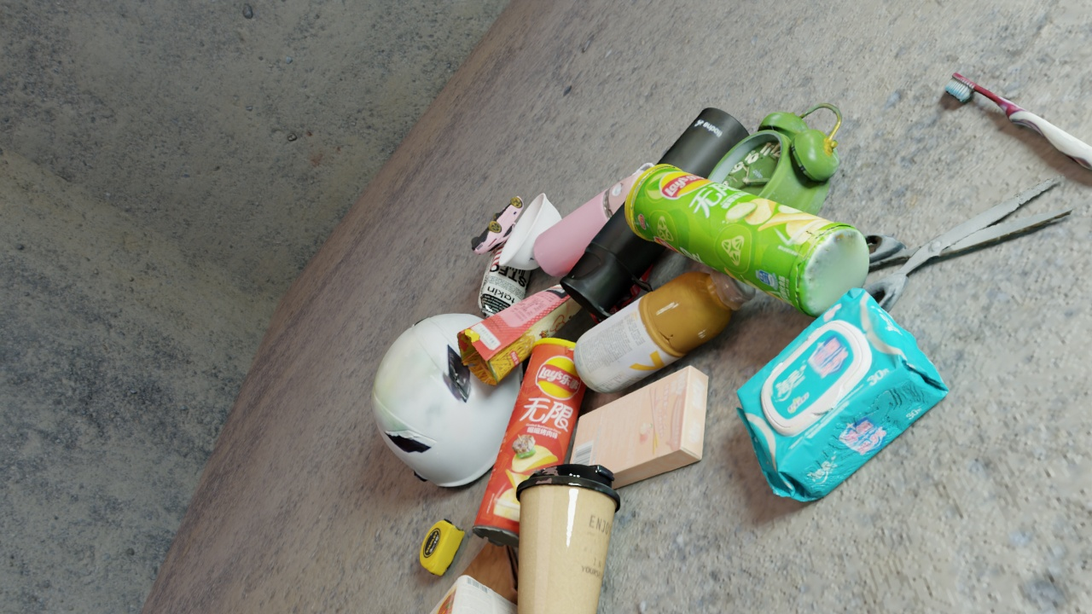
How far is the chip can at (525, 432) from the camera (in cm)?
81.2
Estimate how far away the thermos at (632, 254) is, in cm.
81.4
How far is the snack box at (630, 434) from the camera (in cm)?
71.5
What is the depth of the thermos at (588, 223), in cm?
97.7
